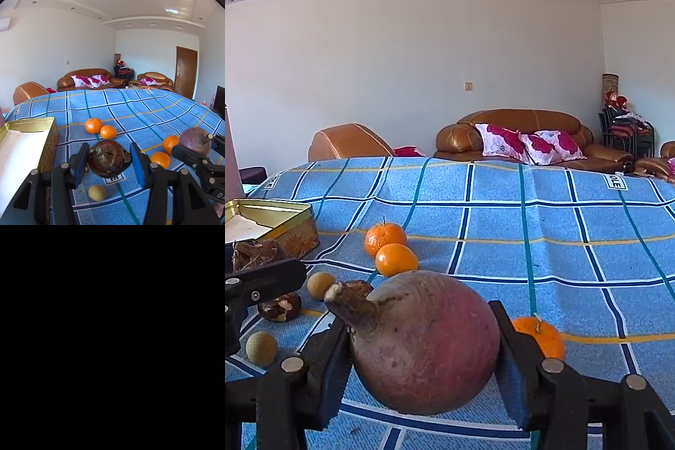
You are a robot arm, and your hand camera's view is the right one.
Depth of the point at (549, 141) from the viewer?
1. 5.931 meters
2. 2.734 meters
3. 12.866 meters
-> 2
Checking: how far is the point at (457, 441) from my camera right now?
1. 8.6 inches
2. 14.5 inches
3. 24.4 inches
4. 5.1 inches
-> 4
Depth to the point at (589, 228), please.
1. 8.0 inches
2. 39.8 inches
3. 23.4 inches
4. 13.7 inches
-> 4
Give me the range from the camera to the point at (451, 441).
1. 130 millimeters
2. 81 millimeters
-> 1
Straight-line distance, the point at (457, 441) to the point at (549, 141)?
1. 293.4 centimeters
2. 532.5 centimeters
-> 1
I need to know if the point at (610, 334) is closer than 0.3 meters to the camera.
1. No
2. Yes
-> 2
